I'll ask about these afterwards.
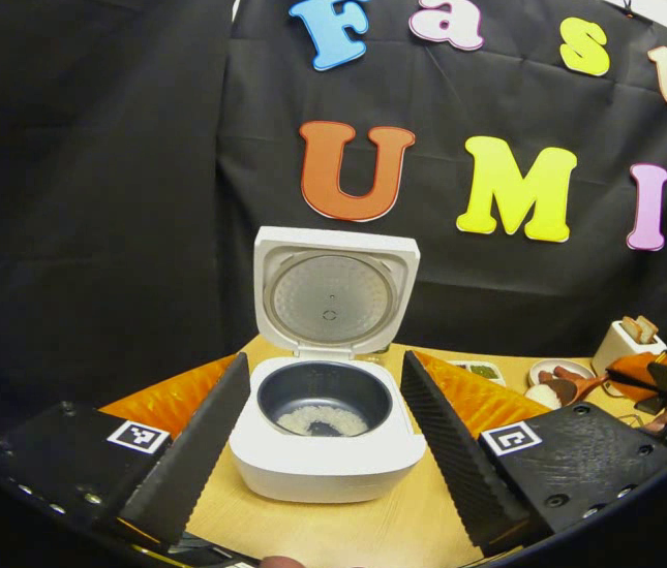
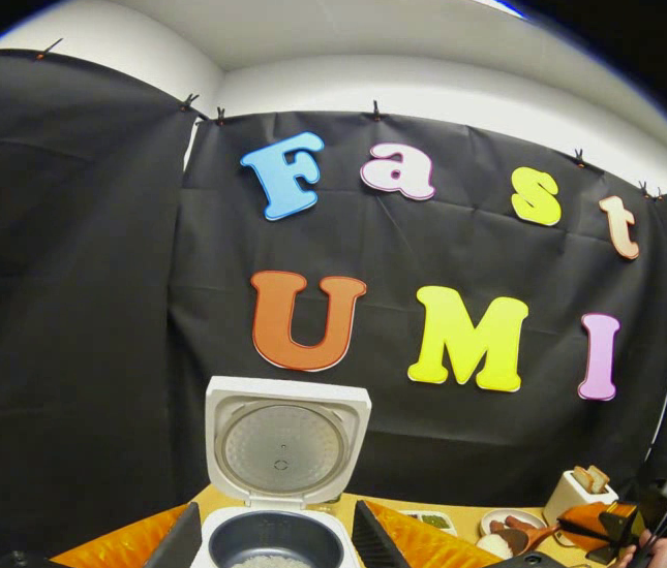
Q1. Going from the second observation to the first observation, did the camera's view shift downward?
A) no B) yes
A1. B

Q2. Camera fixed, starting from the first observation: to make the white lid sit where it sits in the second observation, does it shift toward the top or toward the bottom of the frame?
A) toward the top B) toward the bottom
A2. B

